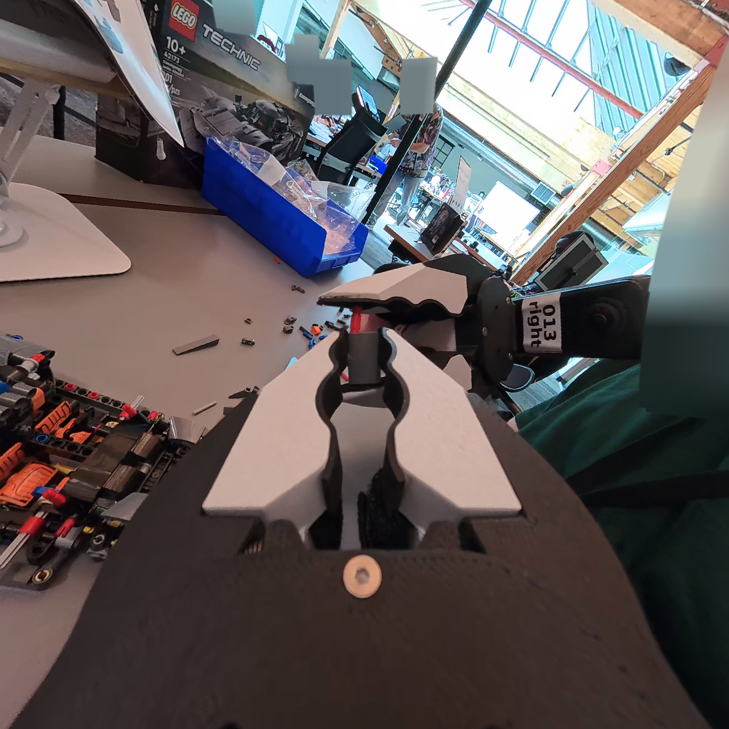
The spot at pixel <148, 364> vs the grey table seen at <177, 284>: is the first one farther from the camera? True or false?
Answer: false
Taking 300 millimetres as the threshold, is the red pin seen at <357, 317> beyond it from the camera? True or false?
Answer: false
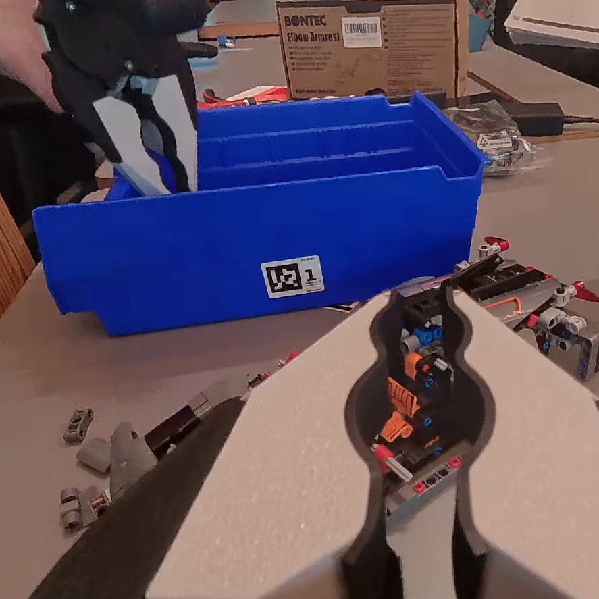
The half-built model seen at <421, 389> vs the blue bin seen at <263, 246>: is the first one farther from the camera? True or false?
Answer: false
Taking 50 millimetres as the threshold, is the spot at pixel <485, 548> beyond it from the camera? True or false?
Answer: true
